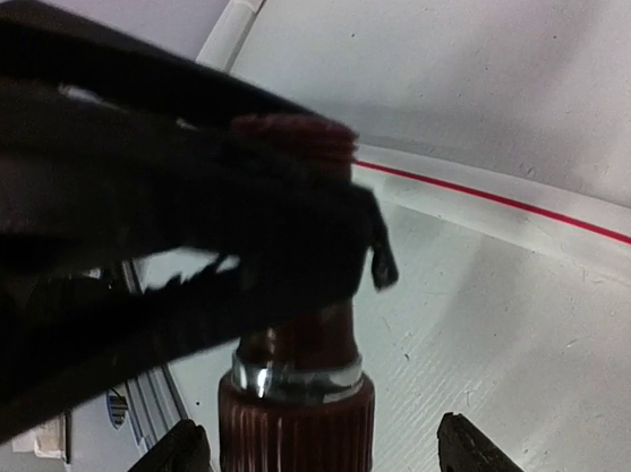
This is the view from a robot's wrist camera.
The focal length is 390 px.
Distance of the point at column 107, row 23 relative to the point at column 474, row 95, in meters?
0.51 metres
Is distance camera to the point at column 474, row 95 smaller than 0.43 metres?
Yes
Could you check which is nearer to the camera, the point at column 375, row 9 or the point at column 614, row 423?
The point at column 614, row 423
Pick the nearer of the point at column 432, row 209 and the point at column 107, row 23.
The point at column 432, row 209
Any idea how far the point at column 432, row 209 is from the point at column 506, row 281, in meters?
0.04 metres
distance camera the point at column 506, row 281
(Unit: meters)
0.15 metres
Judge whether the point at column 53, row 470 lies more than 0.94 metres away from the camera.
Yes
